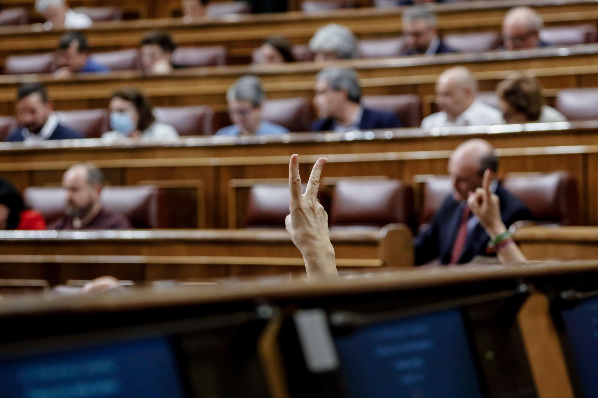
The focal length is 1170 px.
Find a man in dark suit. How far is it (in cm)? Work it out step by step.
Location: (457, 214)
Endpoints: (441, 262), (492, 147)
Size in the image = √((492 - 441)² + (262 - 147)²) = 126 px
Physical size ≈ 49.5 cm
Depth = focal length × physical size / size in the image = 1170 × 49.5 / 126 = 459.6 cm
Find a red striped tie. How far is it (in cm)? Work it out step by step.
Location: (460, 237)
Endpoints: (454, 263), (467, 207)
Size in the image = √((467 - 454)² + (263 - 207)²) = 57 px
Physical size ≈ 22.9 cm
Depth = focal length × physical size / size in the image = 1170 × 22.9 / 57 = 470.1 cm
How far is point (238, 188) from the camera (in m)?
5.512
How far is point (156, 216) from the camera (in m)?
5.364
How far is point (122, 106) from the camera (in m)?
6.060
